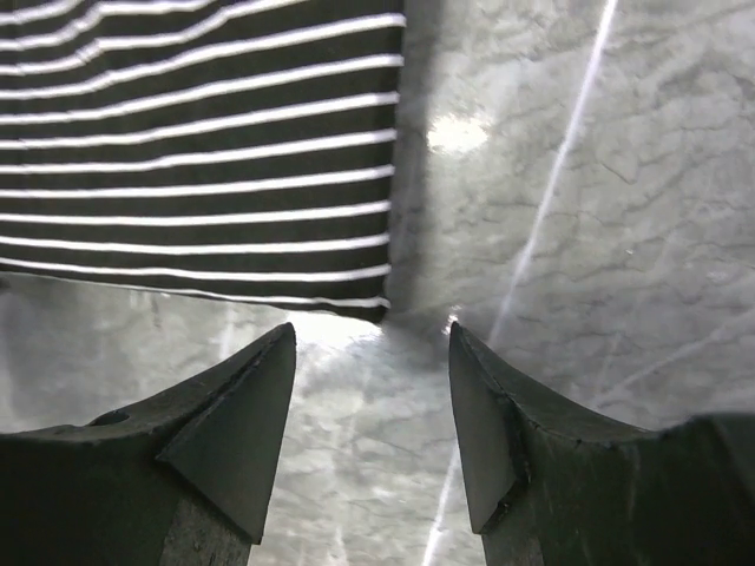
from the fingertips, is the striped fabric at 197,146 under 0.054 metres away
A. No
B. Yes
A
